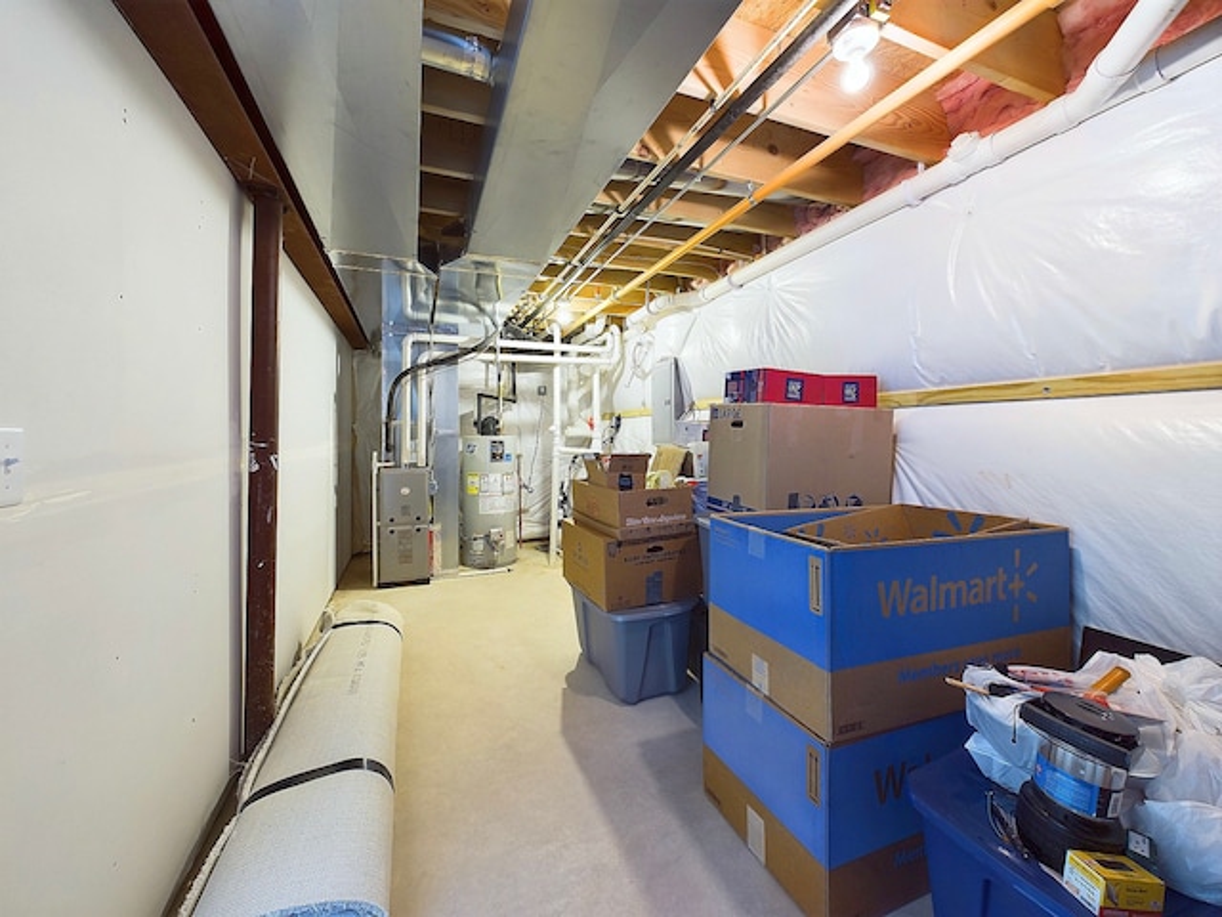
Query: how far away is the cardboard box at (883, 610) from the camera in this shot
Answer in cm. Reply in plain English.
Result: 101 centimeters from the camera.
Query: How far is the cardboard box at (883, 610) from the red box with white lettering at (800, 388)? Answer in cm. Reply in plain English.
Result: They're about 70 centimeters apart.
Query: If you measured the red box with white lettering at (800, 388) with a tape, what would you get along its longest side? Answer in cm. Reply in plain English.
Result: Estimated 39 centimeters.
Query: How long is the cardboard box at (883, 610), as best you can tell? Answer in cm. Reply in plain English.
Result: Roughly 62 centimeters at its longest.
